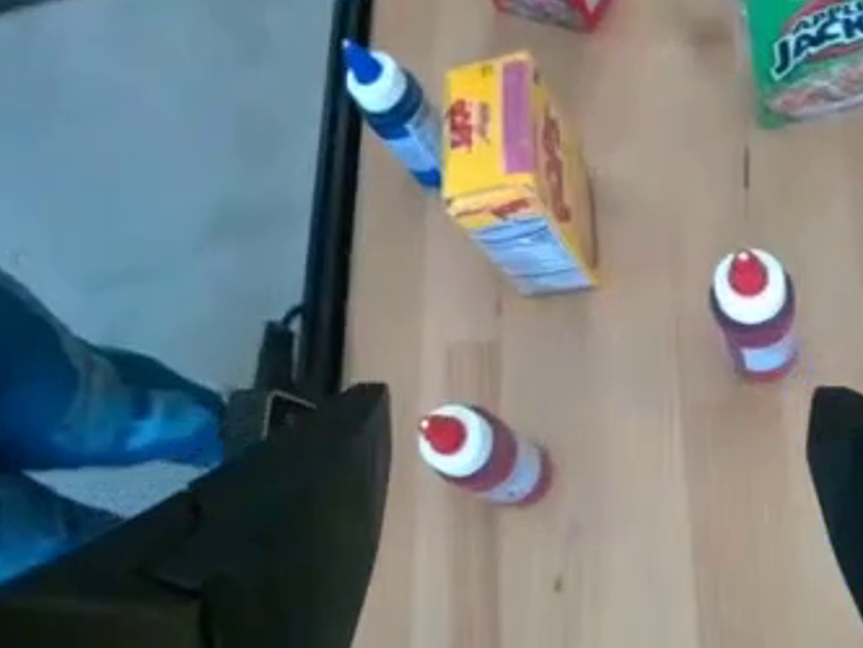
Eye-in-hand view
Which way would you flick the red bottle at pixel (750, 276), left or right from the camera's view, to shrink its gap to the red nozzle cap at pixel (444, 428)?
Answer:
left
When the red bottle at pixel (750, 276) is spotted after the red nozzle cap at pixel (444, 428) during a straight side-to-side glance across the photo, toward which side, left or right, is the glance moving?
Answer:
right
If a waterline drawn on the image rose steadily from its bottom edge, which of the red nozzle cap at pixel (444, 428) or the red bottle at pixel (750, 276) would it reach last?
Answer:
the red bottle
